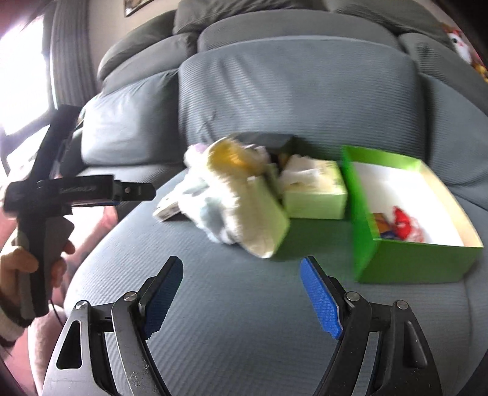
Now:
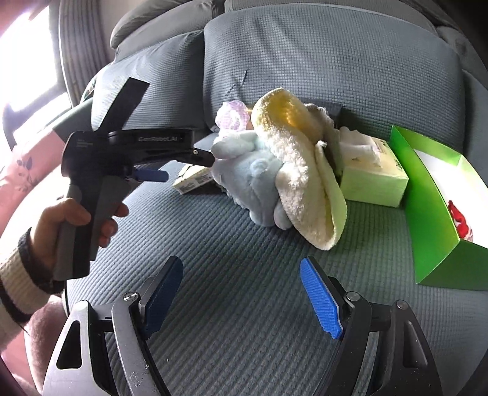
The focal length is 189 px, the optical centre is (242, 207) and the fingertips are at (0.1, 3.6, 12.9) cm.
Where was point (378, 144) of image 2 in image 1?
[321, 166]
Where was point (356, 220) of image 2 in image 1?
[300, 233]
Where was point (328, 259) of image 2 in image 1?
[274, 266]
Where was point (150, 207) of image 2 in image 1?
[135, 232]
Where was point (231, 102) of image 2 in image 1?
[199, 141]
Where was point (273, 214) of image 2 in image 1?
[221, 233]
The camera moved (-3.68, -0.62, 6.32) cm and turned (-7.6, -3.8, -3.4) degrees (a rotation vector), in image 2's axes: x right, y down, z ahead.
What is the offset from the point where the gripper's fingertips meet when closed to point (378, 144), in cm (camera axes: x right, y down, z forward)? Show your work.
Match in image 1: (321, 166)
Lens distortion: too large to triangulate
Depth ≈ 20.9 cm
Right of the camera ≈ 19.7 cm
Down from the camera ≈ -9.2 cm
Offset = (right, down, depth) - fingertips = (19.7, -9.2, 20.9) - (0.1, 3.6, 12.9) = (19.6, -12.8, 8.0) cm
Between the fingers? no
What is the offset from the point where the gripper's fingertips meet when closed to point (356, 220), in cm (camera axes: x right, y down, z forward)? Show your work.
Match in image 1: (300, 233)
Lens distortion: too large to triangulate
Depth ≈ 18.8 cm
Right of the camera ≈ 13.1 cm
Down from the camera ≈ 1.5 cm
Offset = (right, down, depth) - fingertips = (13.1, 1.5, 18.8) - (0.1, 3.6, 12.9) = (13.0, -2.1, 5.9) cm
Between the fingers? no
